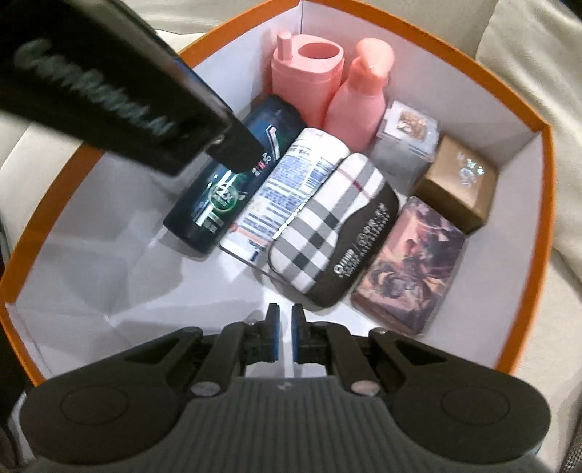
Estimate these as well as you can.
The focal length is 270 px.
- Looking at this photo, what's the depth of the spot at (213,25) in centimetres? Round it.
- 29cm
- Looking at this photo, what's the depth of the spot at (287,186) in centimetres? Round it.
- 17cm
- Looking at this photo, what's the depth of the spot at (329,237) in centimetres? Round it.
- 16cm
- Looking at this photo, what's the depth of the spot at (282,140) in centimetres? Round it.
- 18cm
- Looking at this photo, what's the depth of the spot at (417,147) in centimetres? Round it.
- 16cm
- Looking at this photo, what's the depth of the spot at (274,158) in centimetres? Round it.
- 18cm
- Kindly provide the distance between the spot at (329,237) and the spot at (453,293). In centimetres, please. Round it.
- 9cm
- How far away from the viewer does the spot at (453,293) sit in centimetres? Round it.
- 16cm
